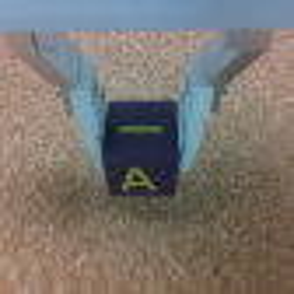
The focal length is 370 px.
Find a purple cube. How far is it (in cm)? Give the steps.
Location: (141, 152)
Edges: (103, 148), (176, 148)
Span in the image = 176 - 103 = 73 px
Actual span: about 3.4 cm
Depth = focal length * actual span / span in the image = 370 * 3.4 / 73 = 17.2 cm
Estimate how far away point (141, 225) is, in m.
0.213
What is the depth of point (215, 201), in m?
0.223
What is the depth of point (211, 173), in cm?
23.4
